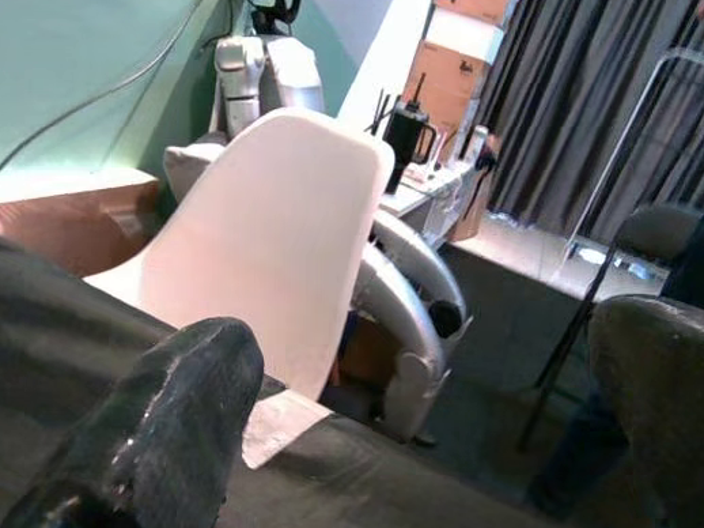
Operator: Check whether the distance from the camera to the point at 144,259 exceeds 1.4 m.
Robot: nope
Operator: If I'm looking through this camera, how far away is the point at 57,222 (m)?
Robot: roughly 0.854 m
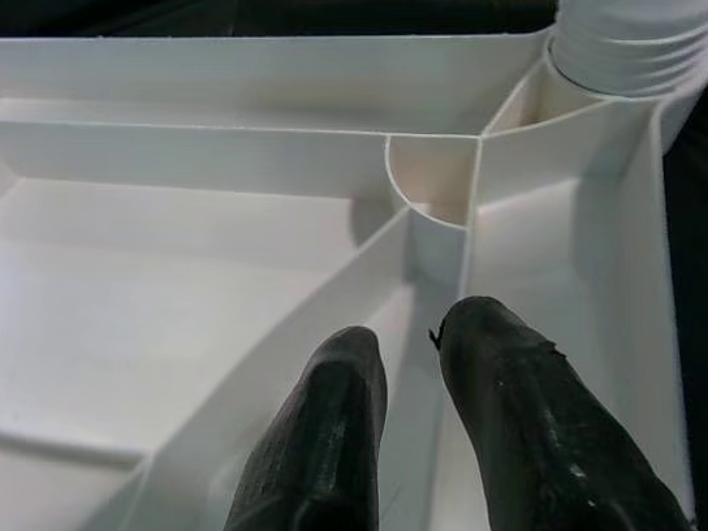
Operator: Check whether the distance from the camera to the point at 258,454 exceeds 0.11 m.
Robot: nope
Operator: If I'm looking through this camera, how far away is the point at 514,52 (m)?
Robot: roughly 0.185 m
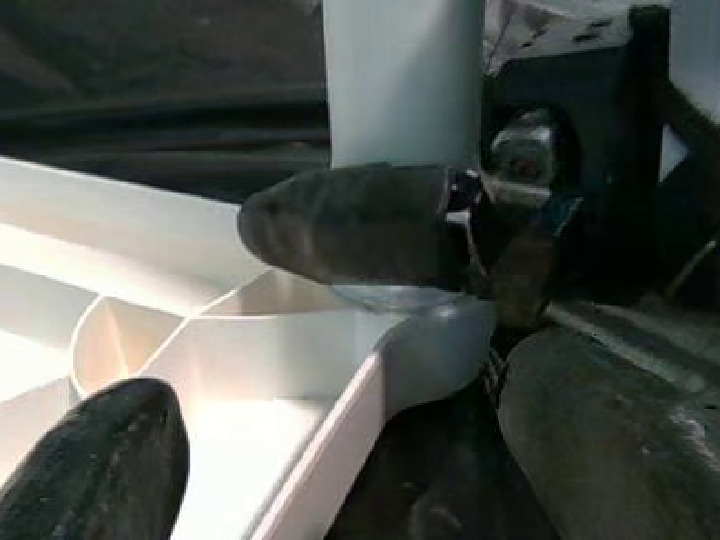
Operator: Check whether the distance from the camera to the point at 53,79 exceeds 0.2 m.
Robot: yep
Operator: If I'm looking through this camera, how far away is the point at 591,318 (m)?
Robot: roughly 0.225 m
